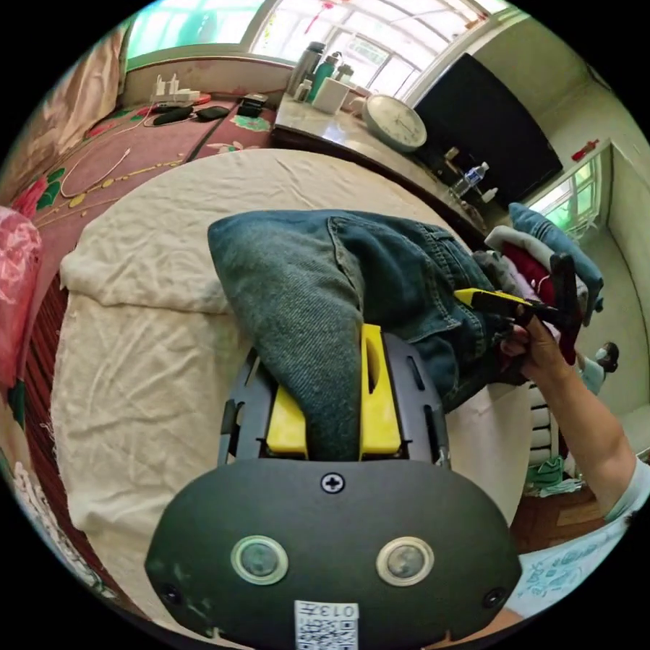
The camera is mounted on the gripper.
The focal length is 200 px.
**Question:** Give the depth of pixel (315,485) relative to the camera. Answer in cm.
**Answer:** Pixel (315,485) sits about 4.4 cm away.

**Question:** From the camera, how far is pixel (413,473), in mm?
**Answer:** Depth: 44 mm.

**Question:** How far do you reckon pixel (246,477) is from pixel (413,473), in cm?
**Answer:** Roughly 4.7 cm.

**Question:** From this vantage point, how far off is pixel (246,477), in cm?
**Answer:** Looks like 4.6 cm.

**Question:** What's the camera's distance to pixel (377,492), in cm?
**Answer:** That's 4.2 cm.

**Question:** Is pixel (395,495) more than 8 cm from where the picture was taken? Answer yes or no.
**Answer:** no

